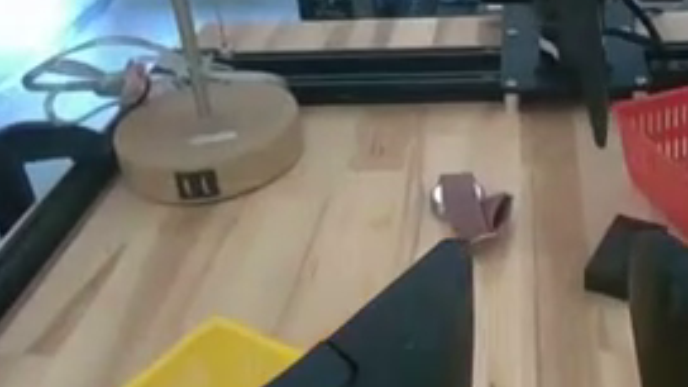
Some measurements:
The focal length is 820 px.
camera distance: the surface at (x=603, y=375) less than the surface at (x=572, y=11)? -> nope
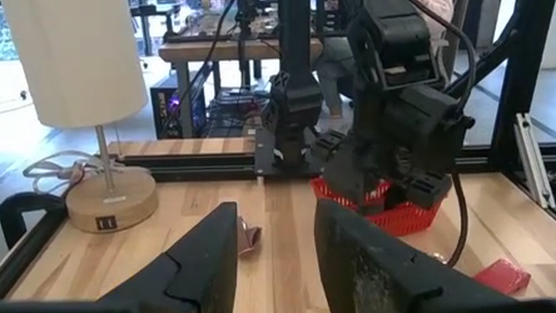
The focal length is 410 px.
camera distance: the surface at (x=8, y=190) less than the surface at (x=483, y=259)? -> nope
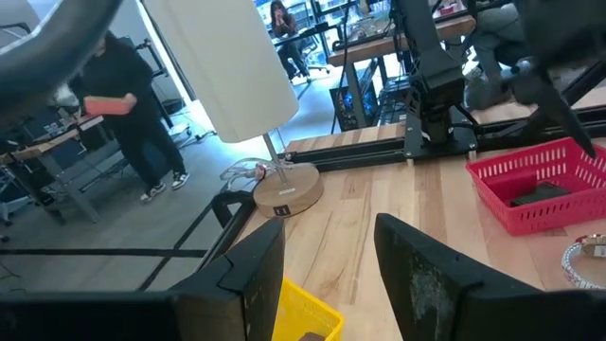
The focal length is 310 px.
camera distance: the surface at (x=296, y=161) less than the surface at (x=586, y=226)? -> nope
